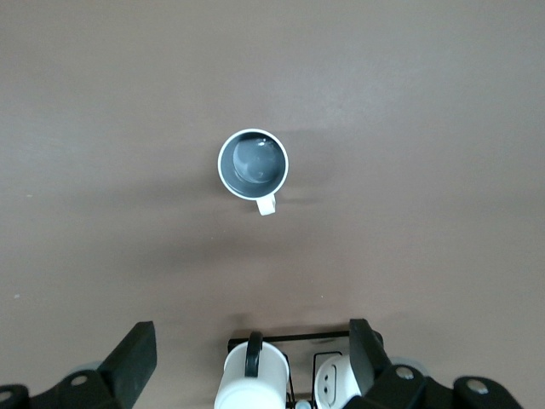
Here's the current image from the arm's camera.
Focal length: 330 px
On the horizontal axis of the image, the black rack seen at (289, 341) is positioned relative to the gripper on the right.
Sliding the cup seen at (254, 163) over to the black rack seen at (289, 341) would move it in the image in this vertical direction: down.
